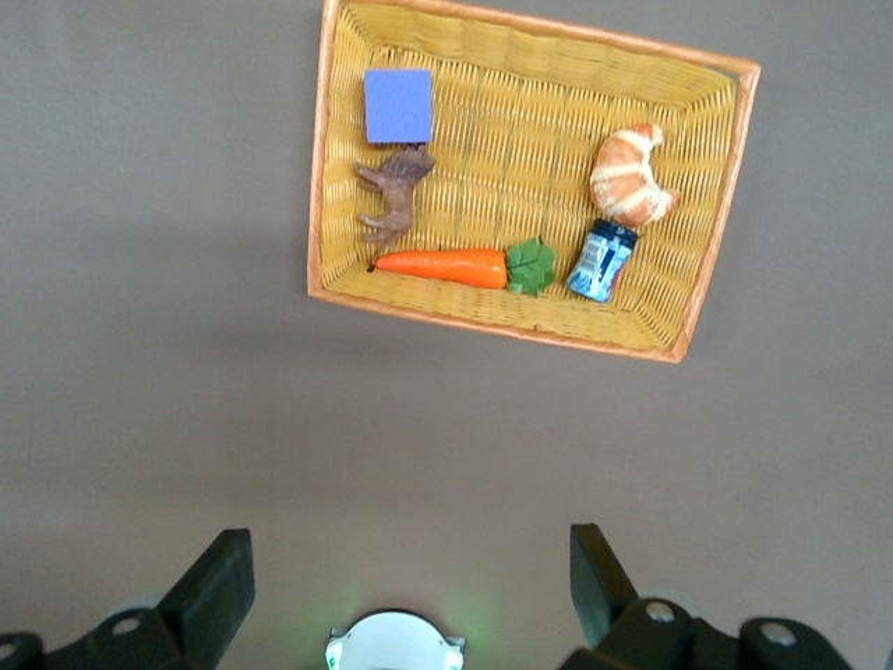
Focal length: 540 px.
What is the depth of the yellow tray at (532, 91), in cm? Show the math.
True size ≈ 39.5 cm
Opposite edges: (316, 139), (728, 214)
Apparent size = √((728 - 316)² + (214 - 139)²) = 419 px
Distance = focal length × true size / apparent size = 540 × 39.5 / 419 = 50.9 cm
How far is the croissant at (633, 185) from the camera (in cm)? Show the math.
True size ≈ 9.3 cm
Opposite edges: (618, 132), (644, 224)
Apparent size = √((644 - 618)² + (224 - 132)²) = 96 px
Distance = focal length × true size / apparent size = 540 × 9.3 / 96 = 52.3 cm
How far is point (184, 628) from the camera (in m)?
0.112
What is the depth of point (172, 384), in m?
0.626
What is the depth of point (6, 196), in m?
0.574
